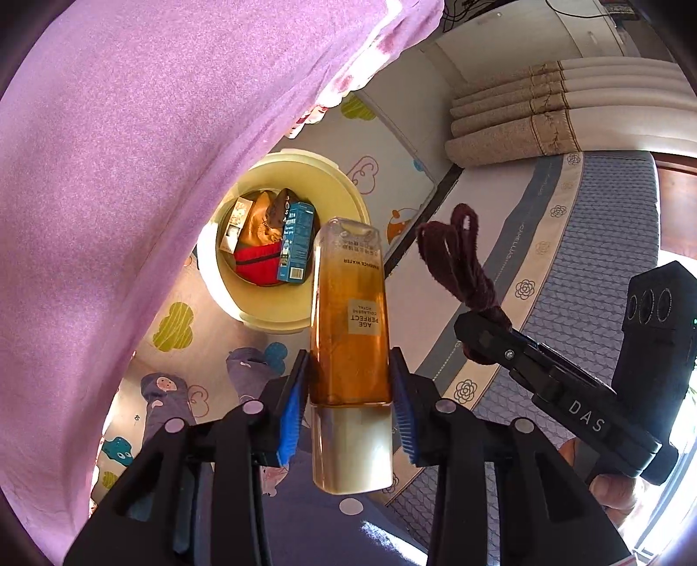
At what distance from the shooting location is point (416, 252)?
2.319 feet

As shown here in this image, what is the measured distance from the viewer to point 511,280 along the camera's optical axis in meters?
0.40

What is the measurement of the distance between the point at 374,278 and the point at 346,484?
89 mm

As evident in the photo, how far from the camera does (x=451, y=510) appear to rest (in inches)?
1.60

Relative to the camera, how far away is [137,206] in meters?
0.12

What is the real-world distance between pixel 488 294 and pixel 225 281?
1.573 ft

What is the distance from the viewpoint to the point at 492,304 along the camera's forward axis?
13.0cm

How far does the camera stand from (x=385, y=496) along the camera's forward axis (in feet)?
1.06

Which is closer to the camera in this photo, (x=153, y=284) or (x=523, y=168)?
(x=153, y=284)

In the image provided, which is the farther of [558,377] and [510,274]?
[510,274]

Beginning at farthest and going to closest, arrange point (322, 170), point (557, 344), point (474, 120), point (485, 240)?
1. point (474, 120)
2. point (485, 240)
3. point (322, 170)
4. point (557, 344)

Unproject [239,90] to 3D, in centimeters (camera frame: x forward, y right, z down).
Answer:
(12.4, -7.0, -12.8)

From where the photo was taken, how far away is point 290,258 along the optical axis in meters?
0.57

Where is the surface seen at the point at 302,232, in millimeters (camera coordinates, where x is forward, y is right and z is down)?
(570, -102, -129)

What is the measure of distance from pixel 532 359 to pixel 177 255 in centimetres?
31.4

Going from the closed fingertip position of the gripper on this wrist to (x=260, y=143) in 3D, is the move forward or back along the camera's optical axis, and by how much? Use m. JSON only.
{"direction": "forward", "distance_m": 0.102}

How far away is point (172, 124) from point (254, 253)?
0.48 metres

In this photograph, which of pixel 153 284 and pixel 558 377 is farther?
pixel 153 284

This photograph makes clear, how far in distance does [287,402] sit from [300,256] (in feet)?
1.68

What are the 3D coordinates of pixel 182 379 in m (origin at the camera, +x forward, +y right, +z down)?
(0.594, -0.451, 0.240)

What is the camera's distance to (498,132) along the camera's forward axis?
534 mm

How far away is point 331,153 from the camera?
25.15 inches

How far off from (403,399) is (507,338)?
72 mm

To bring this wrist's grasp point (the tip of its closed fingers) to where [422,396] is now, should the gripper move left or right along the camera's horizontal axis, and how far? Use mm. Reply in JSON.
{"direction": "right", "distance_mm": 26}

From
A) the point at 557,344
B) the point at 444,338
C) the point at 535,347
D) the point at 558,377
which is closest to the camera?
the point at 558,377

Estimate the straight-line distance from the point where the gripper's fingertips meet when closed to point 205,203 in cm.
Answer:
20.8

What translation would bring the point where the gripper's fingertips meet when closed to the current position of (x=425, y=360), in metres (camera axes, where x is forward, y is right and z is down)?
(0.319, 0.136, 0.088)
